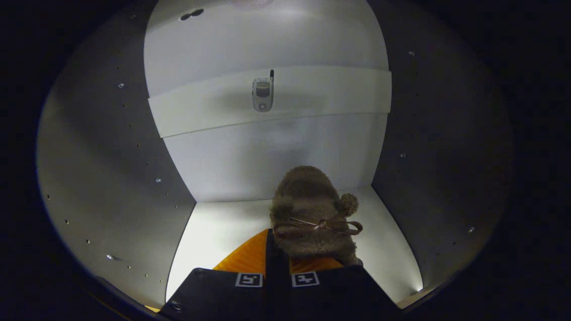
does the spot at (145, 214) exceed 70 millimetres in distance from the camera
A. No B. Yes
B
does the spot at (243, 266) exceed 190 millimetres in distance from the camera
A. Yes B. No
B
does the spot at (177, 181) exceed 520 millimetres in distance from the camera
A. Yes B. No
B
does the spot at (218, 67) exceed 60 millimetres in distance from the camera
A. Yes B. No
A
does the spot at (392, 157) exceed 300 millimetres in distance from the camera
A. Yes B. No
B
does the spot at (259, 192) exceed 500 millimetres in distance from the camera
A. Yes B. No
B
